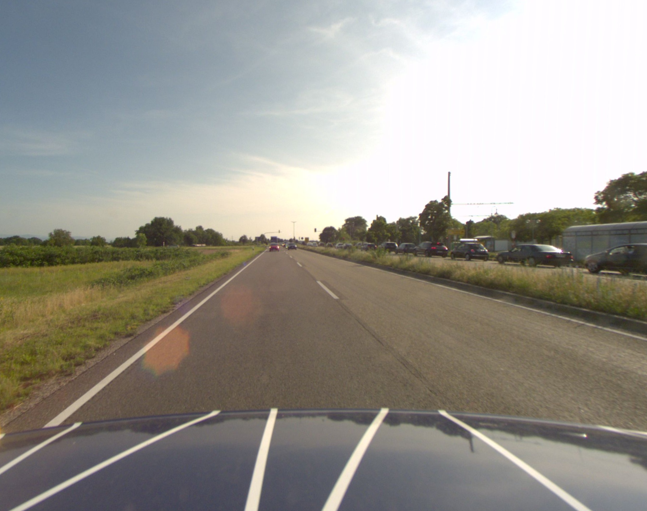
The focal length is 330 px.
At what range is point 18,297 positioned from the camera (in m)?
13.2

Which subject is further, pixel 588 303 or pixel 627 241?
pixel 627 241

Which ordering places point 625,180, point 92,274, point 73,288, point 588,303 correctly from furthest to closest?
1. point 625,180
2. point 92,274
3. point 73,288
4. point 588,303

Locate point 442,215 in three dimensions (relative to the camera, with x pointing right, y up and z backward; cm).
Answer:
(1438, 513, -4366)

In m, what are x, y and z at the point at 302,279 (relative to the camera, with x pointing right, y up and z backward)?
(-1.04, -1.05, -14.28)

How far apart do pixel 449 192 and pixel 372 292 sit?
1706 inches

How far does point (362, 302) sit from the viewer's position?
361 inches

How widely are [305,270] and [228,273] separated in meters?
4.47

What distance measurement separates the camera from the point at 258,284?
1282 cm

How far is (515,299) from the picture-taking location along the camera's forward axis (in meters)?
8.65

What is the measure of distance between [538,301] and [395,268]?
8744 millimetres

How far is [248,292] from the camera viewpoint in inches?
426

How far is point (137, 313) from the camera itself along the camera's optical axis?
770cm

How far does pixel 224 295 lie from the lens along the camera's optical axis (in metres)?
10.2

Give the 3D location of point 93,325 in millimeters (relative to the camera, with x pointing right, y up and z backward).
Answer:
(-5087, -1544, -6568)

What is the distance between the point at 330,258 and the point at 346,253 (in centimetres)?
220

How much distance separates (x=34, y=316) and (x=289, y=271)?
40.7 ft

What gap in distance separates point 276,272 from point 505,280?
11320 millimetres

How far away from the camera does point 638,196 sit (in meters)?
37.7

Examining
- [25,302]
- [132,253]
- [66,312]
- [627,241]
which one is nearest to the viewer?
[66,312]

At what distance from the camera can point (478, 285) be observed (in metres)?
10.2

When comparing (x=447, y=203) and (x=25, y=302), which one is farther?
(x=447, y=203)
